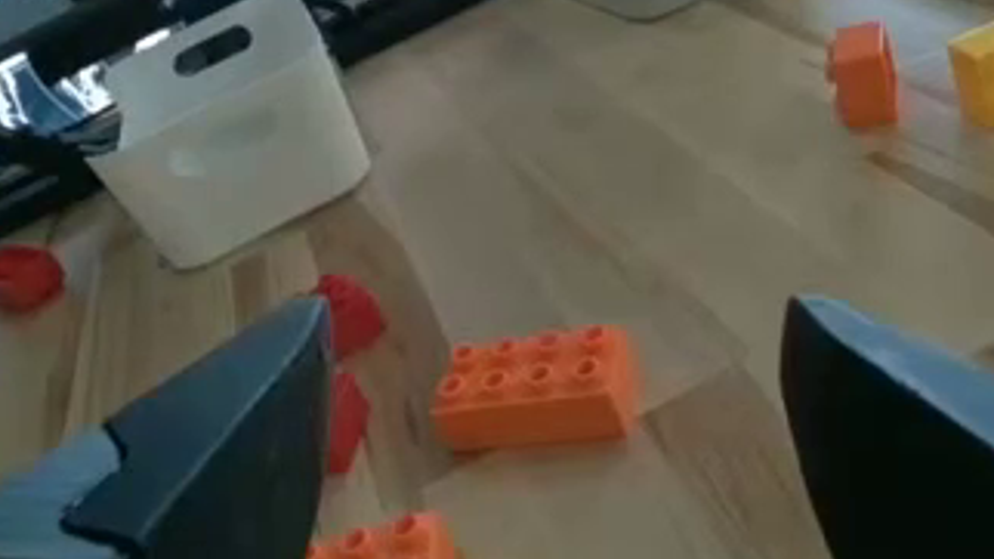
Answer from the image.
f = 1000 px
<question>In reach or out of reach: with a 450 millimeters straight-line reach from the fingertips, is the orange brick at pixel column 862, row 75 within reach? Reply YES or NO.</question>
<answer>YES</answer>
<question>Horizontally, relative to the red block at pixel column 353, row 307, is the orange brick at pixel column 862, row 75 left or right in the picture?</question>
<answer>Right</answer>
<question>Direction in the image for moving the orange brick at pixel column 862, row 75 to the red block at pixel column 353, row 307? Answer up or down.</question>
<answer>Down</answer>
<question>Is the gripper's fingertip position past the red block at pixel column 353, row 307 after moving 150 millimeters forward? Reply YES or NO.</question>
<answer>NO</answer>
